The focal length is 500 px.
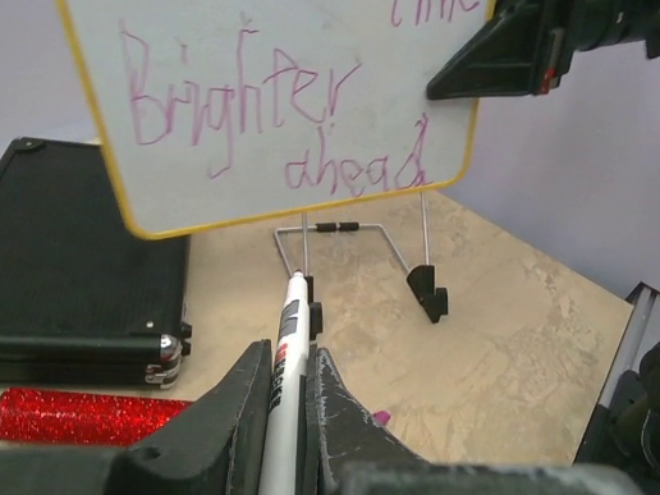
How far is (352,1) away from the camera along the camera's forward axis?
34.3 cm

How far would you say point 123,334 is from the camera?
39.1cm

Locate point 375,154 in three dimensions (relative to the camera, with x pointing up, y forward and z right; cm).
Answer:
(7.6, 41.4, 3.7)

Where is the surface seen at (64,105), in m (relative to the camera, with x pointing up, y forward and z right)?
(0.192, 0.670, -0.359)

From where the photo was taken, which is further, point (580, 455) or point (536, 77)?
point (580, 455)

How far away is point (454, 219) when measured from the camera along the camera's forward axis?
737 mm

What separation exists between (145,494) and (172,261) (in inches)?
17.42

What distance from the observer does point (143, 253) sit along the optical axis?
0.462m

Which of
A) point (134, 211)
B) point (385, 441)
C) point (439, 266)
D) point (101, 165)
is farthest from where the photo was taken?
point (439, 266)

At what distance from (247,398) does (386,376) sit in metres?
0.419

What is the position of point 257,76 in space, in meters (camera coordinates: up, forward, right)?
(0.118, 0.348, -0.050)

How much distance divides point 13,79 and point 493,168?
0.658m

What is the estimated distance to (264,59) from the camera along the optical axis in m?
0.344

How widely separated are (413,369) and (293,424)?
42.3cm

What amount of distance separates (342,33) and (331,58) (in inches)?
0.68

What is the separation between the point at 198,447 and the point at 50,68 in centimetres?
70.0

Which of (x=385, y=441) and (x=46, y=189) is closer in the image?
(x=385, y=441)

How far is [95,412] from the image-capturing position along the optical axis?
0.363m

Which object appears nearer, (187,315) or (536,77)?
(536,77)

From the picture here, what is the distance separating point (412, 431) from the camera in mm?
454

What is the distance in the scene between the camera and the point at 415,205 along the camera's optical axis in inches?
29.19

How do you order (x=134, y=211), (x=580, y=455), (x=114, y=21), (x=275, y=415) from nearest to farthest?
1. (x=275, y=415)
2. (x=114, y=21)
3. (x=134, y=211)
4. (x=580, y=455)

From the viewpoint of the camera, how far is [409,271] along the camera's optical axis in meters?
0.617
